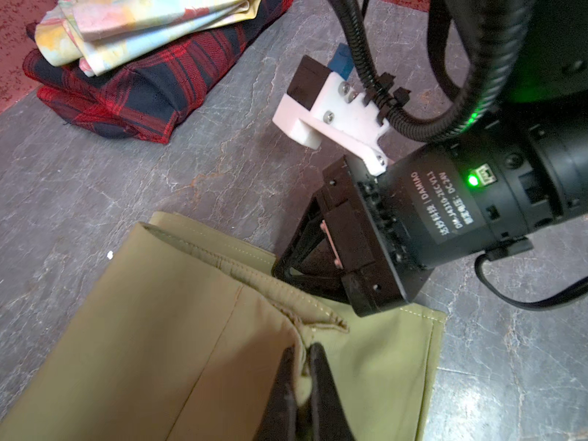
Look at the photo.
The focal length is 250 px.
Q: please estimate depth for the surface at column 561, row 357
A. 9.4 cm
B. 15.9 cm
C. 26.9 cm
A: B.
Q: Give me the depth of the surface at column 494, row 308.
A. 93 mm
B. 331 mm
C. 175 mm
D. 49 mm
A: C.
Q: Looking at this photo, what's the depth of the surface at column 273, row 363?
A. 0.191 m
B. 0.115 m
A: B.
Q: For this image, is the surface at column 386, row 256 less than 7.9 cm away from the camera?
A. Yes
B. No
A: B.
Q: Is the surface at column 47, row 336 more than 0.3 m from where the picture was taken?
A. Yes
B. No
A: B.
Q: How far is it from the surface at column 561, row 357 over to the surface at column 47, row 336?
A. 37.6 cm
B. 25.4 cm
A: A.
